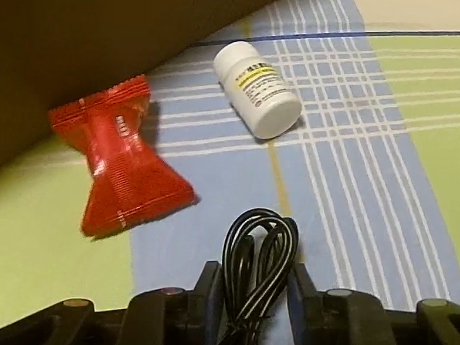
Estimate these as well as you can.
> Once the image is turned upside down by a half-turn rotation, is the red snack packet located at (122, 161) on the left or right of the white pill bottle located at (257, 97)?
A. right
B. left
A
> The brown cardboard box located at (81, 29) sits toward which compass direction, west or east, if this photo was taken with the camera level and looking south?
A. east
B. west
A
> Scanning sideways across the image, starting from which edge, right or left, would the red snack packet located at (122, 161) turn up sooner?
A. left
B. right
A
